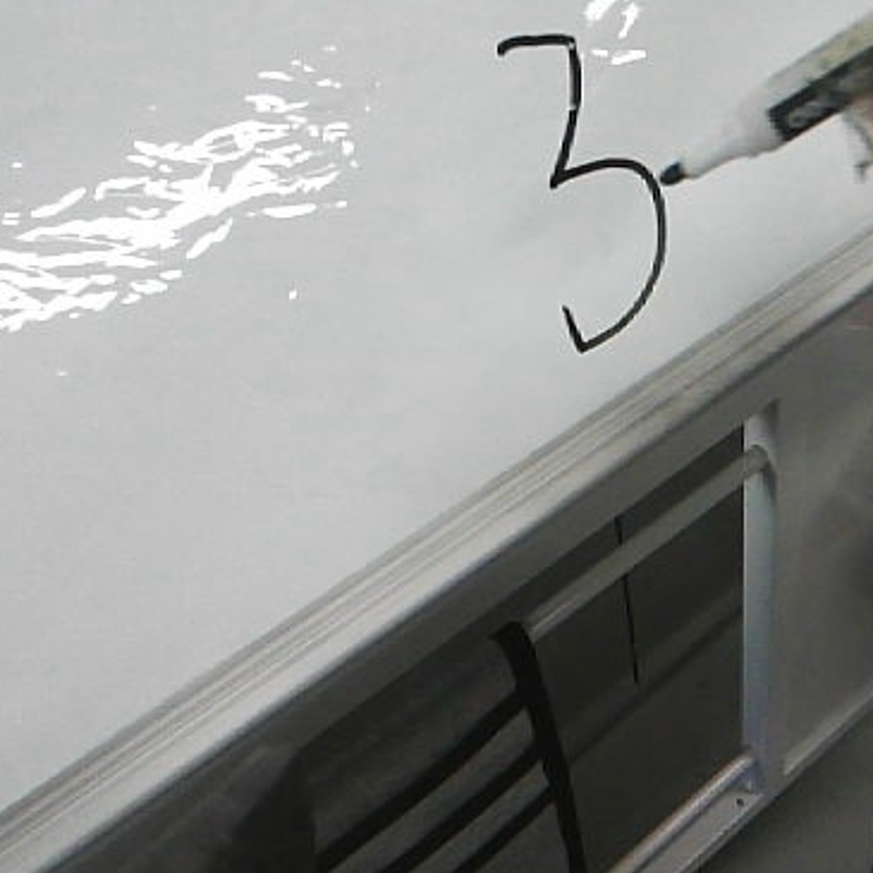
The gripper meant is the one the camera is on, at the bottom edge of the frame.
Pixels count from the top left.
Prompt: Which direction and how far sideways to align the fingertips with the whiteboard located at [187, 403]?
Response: left by 10.1 centimeters

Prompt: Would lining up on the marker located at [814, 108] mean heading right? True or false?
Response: true

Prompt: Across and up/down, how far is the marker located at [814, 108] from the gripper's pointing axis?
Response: right by 4.9 centimeters, up by 6.1 centimeters

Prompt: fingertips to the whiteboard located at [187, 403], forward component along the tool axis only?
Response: 19.5 centimeters

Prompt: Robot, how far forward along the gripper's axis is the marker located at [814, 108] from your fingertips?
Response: 16.8 centimeters

